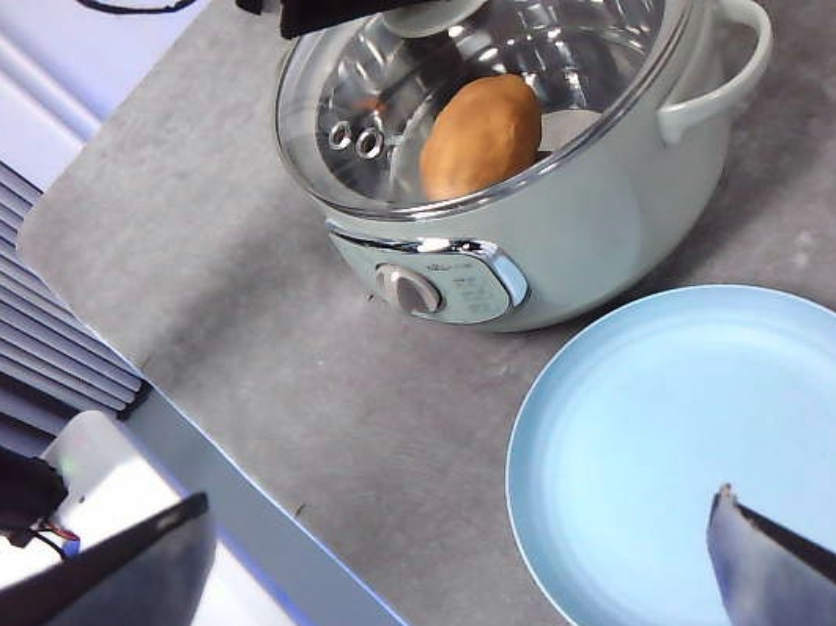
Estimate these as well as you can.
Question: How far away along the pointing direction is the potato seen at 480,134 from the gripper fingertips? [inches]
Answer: Around 11.8 in

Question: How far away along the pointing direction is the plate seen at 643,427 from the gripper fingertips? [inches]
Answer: Around 9.3 in

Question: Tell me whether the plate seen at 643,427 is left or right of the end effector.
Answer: Right

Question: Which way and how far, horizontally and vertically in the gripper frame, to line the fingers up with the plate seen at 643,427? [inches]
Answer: 3.9 in to the right, 3.7 in down

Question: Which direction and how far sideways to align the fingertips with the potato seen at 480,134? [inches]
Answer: 0.4 in to the right

